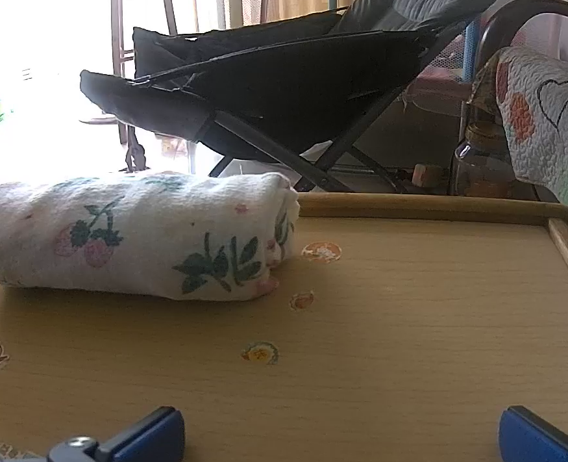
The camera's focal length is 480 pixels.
Q1. The surface at (353, 359) or the surface at (104, 461): which one is nearer the camera?
A1. surface at (104, 461)

Q2. Please report the distance between the lens and the surface at (345, 130). Measure in metres.
A2. 0.776

Q3. How far away from the viewer does the surface at (245, 274) sit? Measure in metres.
A3. 0.185

Q4. Check: the surface at (551, 389) nearer than 0.28 m to camera? Write 1 for yes and 0 for no.
A4. 1

